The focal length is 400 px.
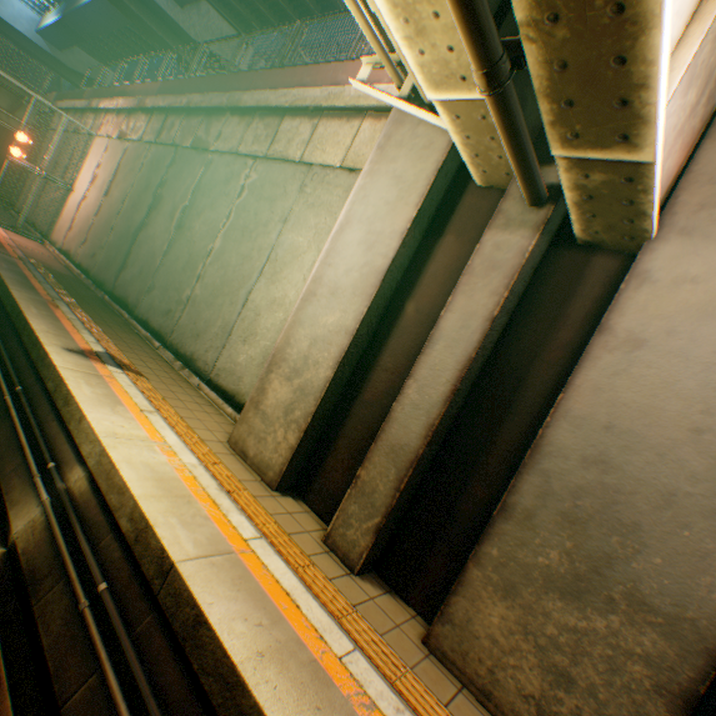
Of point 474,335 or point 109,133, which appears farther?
point 109,133

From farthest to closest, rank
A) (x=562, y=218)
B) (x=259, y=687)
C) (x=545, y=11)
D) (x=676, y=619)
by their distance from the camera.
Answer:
(x=562, y=218) → (x=676, y=619) → (x=259, y=687) → (x=545, y=11)

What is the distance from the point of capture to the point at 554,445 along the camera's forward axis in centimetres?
354

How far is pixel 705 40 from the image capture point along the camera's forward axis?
2916 millimetres

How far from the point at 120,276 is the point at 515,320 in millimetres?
11280

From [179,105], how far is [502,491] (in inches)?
522

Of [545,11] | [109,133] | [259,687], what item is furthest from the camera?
[109,133]

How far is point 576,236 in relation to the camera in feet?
13.5

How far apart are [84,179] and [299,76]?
11.6m

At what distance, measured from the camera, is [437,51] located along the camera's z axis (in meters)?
3.31

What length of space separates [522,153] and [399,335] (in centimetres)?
234

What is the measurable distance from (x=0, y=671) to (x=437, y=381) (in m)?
4.38

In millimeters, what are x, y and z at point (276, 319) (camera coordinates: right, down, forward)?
(-1480, -697, 7198)

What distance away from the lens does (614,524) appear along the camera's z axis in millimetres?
3175

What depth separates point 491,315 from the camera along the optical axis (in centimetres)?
414

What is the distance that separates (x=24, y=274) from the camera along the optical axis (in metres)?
9.58

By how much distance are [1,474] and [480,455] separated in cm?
571

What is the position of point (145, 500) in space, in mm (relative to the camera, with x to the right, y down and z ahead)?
(-2005, 1343, 3654)

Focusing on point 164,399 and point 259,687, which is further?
point 164,399

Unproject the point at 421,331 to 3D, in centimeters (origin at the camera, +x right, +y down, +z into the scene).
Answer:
(77, -32, 496)

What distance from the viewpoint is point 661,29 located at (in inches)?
76.4

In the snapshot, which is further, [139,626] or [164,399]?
[164,399]

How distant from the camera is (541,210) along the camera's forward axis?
4.15 metres
